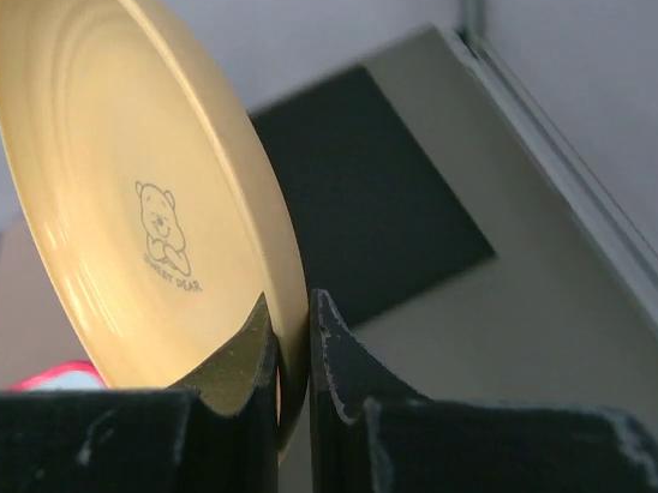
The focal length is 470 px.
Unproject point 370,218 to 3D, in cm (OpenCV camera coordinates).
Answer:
(4.3, -2.9, 49.9)

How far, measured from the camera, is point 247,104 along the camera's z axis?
62.6 cm

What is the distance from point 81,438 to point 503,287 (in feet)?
1.448

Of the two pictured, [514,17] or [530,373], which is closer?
[530,373]

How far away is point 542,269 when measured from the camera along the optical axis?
0.433 metres

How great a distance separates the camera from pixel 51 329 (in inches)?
21.77

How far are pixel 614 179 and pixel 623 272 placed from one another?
100 mm

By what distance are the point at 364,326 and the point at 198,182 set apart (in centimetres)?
32.6

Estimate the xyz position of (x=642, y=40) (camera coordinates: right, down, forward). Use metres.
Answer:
(0.230, -0.151, 0.347)

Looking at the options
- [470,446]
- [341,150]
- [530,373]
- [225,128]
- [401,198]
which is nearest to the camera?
[470,446]

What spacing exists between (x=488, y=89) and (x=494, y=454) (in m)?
0.571

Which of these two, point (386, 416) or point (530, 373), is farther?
point (530, 373)

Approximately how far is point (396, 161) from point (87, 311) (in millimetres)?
377

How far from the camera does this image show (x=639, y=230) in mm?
444

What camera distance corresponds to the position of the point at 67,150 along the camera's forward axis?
206 millimetres

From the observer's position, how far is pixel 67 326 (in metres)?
0.544

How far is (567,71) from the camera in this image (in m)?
0.459

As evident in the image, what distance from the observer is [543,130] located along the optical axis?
0.520 metres

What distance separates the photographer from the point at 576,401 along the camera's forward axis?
0.381m

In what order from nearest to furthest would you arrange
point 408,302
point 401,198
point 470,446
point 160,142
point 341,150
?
point 470,446, point 160,142, point 408,302, point 401,198, point 341,150

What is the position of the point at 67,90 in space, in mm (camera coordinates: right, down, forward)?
(-107, -64, 185)

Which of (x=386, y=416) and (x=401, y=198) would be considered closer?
(x=386, y=416)

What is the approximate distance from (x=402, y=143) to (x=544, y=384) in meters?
0.286
